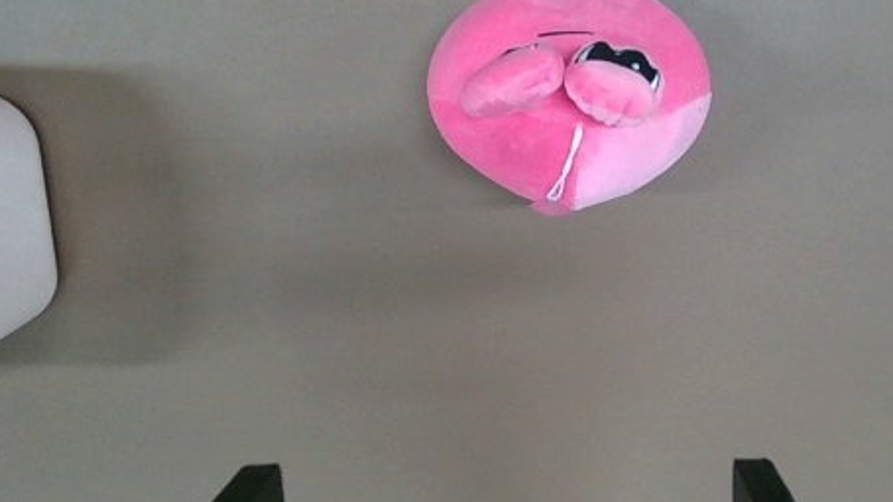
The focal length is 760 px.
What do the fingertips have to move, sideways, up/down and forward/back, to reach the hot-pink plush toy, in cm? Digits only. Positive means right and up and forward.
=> (1.9, 9.0, 27.3)
